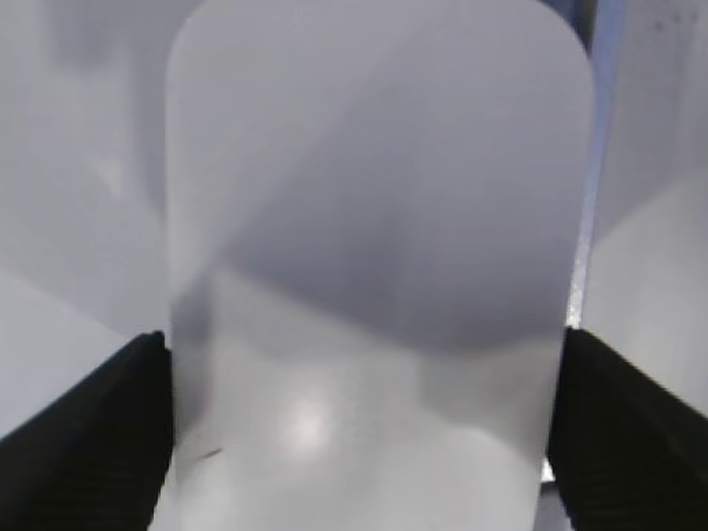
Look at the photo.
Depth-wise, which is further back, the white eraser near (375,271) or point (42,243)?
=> Point (42,243)
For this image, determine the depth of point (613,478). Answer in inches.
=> Around 3.7in
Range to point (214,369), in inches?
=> Around 4.1in
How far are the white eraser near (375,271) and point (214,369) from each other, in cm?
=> Around 3.0cm
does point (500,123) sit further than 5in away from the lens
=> No
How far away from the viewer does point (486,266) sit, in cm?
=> Around 9.9cm
